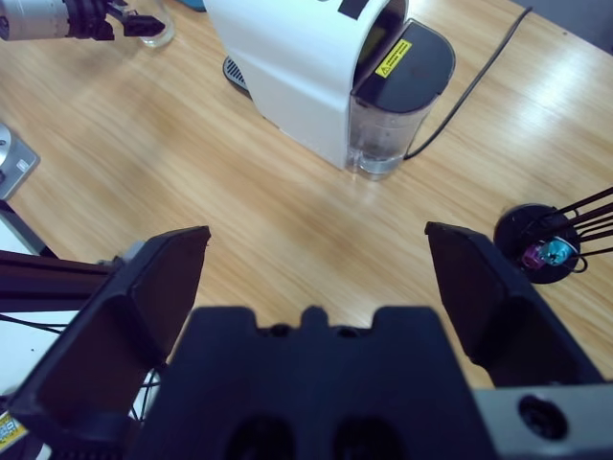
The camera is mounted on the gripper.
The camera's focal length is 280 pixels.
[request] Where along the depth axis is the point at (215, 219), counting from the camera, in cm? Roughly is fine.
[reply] 44 centimeters
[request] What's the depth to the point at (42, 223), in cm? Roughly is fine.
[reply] 46 centimeters
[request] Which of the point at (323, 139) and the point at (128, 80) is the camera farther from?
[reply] the point at (128, 80)
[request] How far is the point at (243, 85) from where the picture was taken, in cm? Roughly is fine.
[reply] 45 centimeters
